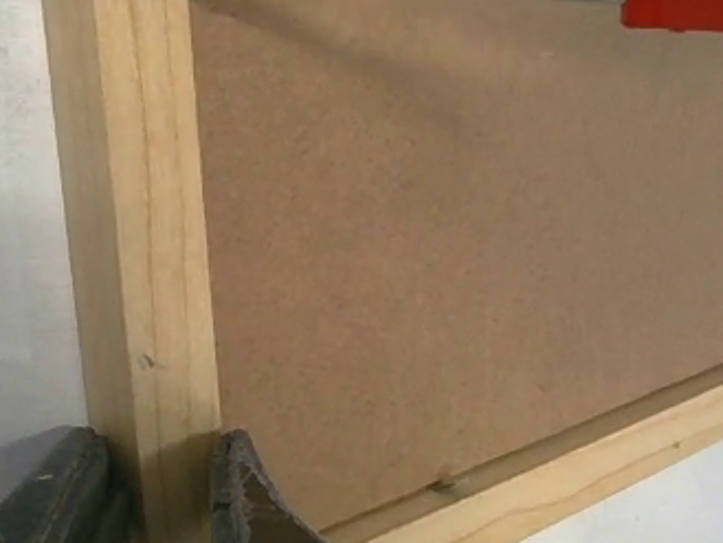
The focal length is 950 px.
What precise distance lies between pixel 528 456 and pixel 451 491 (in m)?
0.02

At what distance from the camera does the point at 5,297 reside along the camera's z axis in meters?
0.12

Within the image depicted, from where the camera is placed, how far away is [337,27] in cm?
15.5

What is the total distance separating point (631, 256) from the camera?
21.9 cm

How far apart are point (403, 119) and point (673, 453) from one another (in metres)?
0.12

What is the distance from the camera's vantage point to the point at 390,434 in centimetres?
17.5

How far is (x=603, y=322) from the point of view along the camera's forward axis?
21.5 centimetres

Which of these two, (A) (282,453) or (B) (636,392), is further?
(B) (636,392)

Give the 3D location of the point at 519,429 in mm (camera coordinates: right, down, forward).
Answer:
(31, 32, 201)

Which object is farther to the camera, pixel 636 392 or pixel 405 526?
pixel 636 392

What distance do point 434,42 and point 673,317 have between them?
0.327ft

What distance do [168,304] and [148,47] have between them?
0.113ft

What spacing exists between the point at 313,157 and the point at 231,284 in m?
0.03

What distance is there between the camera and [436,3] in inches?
6.70

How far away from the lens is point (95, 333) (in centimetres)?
13.0

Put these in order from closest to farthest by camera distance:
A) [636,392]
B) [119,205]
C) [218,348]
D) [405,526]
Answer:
[119,205] < [218,348] < [405,526] < [636,392]

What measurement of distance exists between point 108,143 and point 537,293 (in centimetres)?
10.5

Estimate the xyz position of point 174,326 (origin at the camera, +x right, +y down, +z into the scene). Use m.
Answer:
(-0.026, 0.008, 0.132)

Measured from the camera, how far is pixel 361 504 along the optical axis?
0.17m

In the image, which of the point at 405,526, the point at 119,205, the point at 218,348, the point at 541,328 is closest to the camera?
the point at 119,205

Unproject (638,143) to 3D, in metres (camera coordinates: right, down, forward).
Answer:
(0.057, -0.026, 0.216)

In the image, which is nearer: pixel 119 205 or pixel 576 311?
pixel 119 205

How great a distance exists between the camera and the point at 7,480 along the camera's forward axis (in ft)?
0.41
